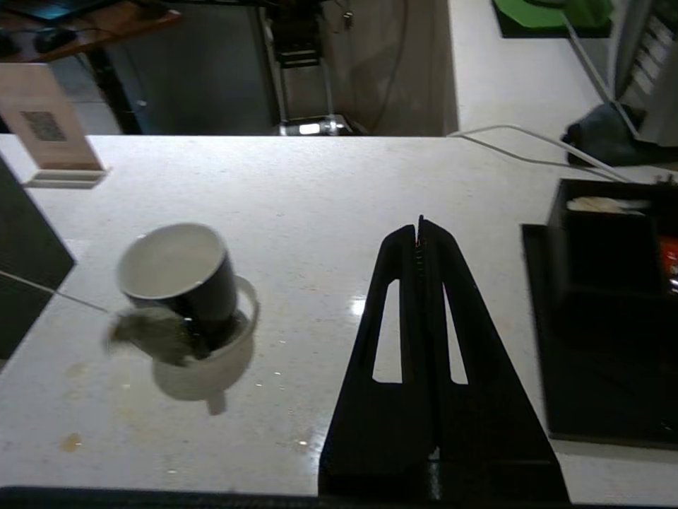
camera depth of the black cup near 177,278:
15 inches
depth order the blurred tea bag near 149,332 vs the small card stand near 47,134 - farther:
The small card stand
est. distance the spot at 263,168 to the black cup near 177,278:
12 inches
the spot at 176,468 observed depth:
14 inches
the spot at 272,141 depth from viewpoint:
28 inches
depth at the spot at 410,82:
68 inches
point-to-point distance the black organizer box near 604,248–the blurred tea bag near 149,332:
16 inches
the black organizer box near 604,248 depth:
15 inches
